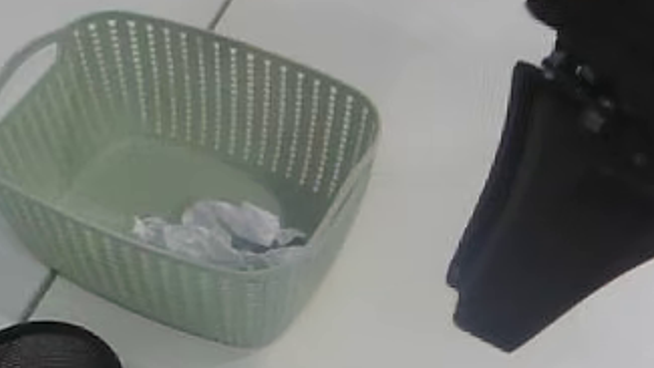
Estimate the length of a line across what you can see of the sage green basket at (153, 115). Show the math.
Physical span ≈ 17.0 cm
Edge pixels: (113, 300), (218, 37)
Apparent span = sqrt((218 - 113)^2 + (300 - 37)^2) = 283 px
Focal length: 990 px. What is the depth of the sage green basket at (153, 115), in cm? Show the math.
Distance from the camera = focal length * physical span / apparent span = 990 * 17.0 / 283 = 59.5 cm
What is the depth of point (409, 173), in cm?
63.8
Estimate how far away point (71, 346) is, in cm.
46.9
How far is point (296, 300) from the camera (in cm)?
53.6
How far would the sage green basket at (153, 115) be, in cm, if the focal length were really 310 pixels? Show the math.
Distance from the camera = focal length * physical span / apparent span = 310 * 17.0 / 283 = 18.6 cm
